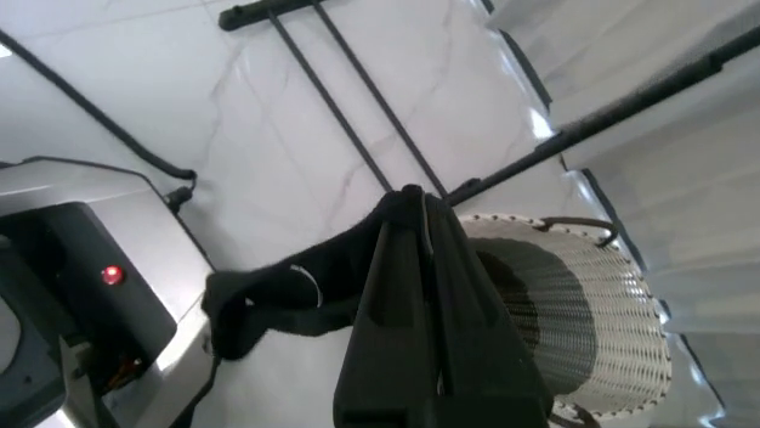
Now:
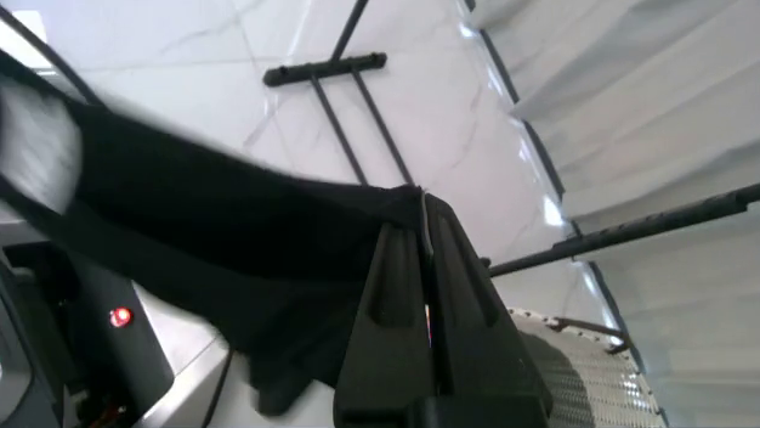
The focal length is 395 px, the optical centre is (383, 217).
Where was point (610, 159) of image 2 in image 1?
[594, 59]
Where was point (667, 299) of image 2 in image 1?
[662, 194]
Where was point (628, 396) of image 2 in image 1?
[622, 286]
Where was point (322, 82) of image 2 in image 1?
[281, 18]
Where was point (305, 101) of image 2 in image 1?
[267, 41]
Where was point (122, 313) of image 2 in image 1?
[111, 271]
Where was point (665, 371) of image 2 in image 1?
[664, 265]
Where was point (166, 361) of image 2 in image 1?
[167, 312]
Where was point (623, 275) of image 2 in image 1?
[617, 177]
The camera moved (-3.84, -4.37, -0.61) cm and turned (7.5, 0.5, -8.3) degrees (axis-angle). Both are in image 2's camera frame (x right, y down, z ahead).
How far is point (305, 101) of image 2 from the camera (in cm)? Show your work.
Match in image 1: (267, 41)
Lens distortion: small
With the camera's turn undone = (267, 41) rotated by (-7.5, -0.5, 8.3) degrees = (291, 85)
Parallax in y = 85 - 101 = -16 px
Pixels from centre = 85 - 217 = -132 px
Depth = (focal length * move down - pixels from centre * move ahead) / parallax = (395 * (-4.37) - (-132) * (-0.61)) / (-16) = (-1726.15 - 80.52) / (-16) = -1806.67 / (-16) = 112.9 cm
